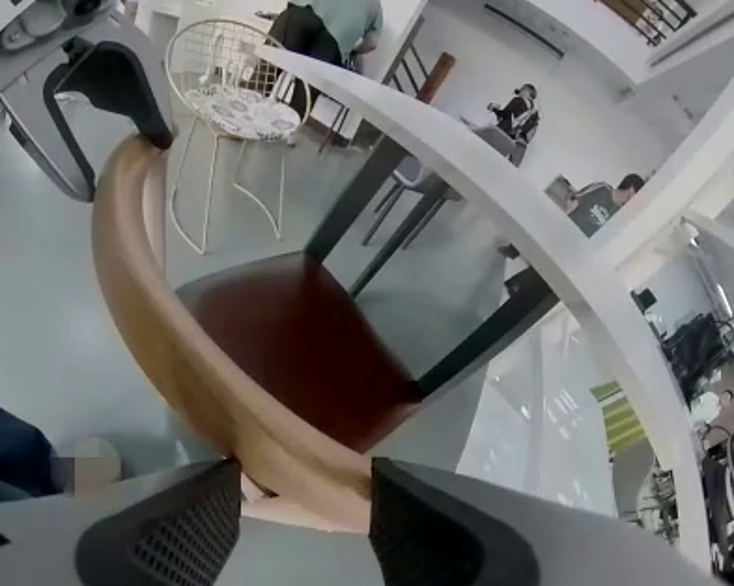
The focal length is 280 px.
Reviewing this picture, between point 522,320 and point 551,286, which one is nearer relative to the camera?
point 551,286

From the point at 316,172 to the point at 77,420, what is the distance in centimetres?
183.2

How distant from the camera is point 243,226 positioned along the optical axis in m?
1.147

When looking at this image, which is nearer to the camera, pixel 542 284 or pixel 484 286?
pixel 542 284

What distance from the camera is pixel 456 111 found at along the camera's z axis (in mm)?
3905

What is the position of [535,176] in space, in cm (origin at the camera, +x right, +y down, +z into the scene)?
(253.0, -173.7, 396.7)

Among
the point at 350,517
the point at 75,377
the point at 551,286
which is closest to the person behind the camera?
the point at 350,517

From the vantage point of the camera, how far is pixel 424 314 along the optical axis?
1413 millimetres

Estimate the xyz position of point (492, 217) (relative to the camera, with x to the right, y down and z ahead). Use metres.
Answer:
(0.098, -0.059, 0.218)

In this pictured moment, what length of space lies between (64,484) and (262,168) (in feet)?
5.551

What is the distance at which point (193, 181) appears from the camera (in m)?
1.167

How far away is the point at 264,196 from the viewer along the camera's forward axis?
4.450 feet

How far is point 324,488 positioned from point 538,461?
89.7 centimetres

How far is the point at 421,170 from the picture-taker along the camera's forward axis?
120.3 centimetres

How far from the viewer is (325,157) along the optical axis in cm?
204.5

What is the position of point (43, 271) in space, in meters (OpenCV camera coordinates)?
(-1.051, -0.109, 0.564)

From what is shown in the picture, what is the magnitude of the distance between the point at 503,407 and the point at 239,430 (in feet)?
5.099

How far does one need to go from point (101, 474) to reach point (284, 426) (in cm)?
75.4

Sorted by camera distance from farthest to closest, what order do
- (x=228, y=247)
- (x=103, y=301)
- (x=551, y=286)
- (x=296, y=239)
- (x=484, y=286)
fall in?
(x=484, y=286) → (x=296, y=239) → (x=228, y=247) → (x=103, y=301) → (x=551, y=286)

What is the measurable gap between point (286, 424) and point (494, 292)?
7.386 feet

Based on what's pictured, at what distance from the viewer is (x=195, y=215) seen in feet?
3.425

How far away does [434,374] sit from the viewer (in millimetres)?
489

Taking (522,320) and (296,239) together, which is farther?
(296,239)
